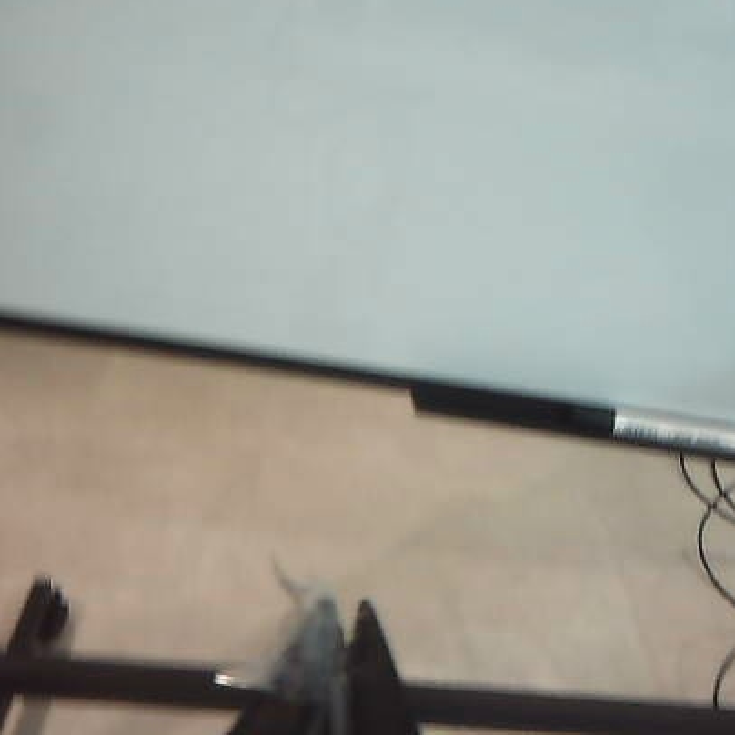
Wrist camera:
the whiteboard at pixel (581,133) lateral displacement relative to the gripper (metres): 0.09 right
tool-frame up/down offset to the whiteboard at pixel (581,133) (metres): 0.06 down
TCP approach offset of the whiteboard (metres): 0.38
